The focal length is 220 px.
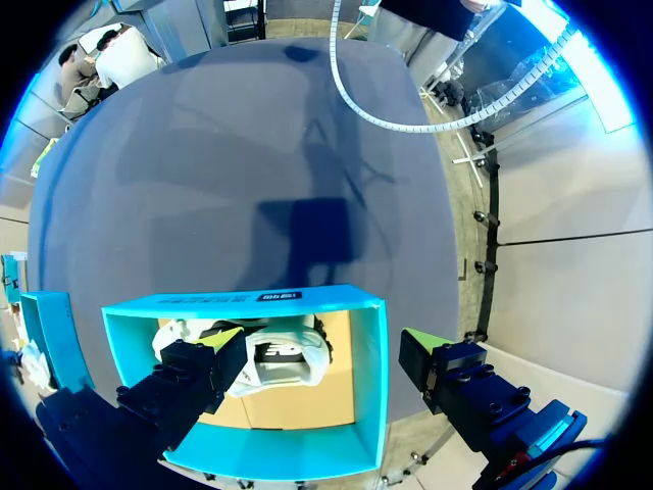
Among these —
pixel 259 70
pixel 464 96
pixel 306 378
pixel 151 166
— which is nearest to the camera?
pixel 306 378

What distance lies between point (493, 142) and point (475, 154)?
12.73 inches

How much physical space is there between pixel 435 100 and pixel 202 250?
6.307ft

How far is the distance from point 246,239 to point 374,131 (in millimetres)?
317

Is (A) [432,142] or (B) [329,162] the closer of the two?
(B) [329,162]

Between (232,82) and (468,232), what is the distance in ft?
5.094

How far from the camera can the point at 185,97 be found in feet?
1.068

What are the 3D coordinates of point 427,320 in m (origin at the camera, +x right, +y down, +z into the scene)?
(0.197, 0.135, 0.369)

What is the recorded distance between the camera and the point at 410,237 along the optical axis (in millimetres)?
371

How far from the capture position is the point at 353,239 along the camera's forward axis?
357 mm

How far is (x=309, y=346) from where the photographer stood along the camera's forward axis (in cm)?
24.0

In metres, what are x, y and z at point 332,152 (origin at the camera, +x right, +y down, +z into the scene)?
(0.013, -0.175, 0.360)

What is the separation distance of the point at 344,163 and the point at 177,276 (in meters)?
0.359

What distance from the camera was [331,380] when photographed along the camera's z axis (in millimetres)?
333

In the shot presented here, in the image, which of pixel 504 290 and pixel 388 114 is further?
pixel 504 290

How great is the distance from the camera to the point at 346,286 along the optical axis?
323mm

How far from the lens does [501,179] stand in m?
1.196

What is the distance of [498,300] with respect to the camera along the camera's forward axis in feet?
3.559

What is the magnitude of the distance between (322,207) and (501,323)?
144.7 centimetres

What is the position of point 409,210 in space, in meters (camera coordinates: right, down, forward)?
(0.157, -0.072, 0.373)

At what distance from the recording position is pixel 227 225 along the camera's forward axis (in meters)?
0.331

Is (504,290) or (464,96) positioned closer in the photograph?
(504,290)

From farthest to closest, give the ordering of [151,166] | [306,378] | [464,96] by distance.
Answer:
1. [464,96]
2. [151,166]
3. [306,378]
